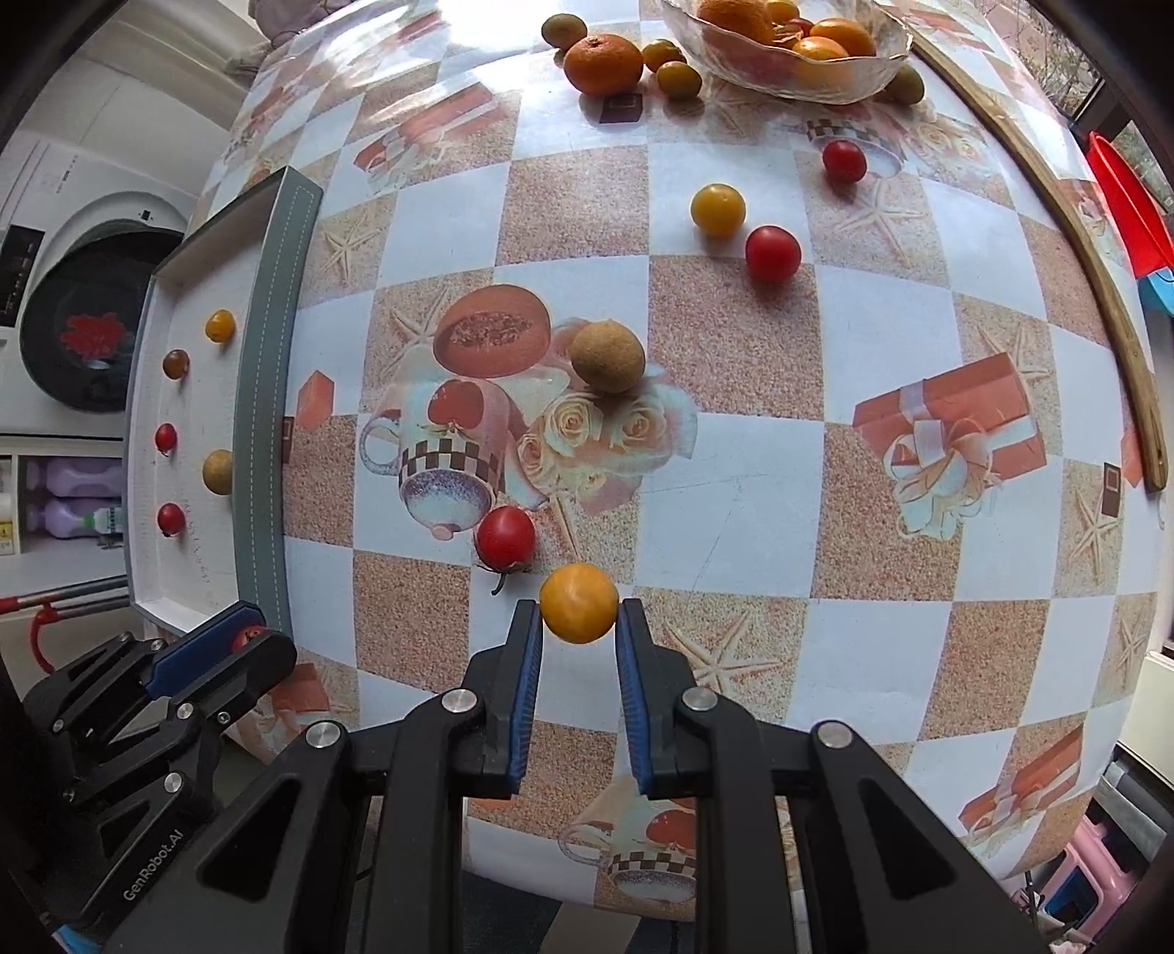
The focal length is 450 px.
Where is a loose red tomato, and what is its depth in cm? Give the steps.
Position in the image: (505, 537)
Opposite edges: (492, 509), (518, 571)
Size in pixels = sqrt((518 - 492)^2 + (571 - 509)^2) = 67 px
Real size: about 2.4 cm
Distance from the camera = focal length * real size / size in pixels = 450 * 2.4 / 67 = 16.1 cm
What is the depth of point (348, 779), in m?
0.06
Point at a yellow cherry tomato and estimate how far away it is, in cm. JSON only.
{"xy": [579, 602], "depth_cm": 11.3}
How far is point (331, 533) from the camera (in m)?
0.20
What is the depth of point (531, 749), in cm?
17.3
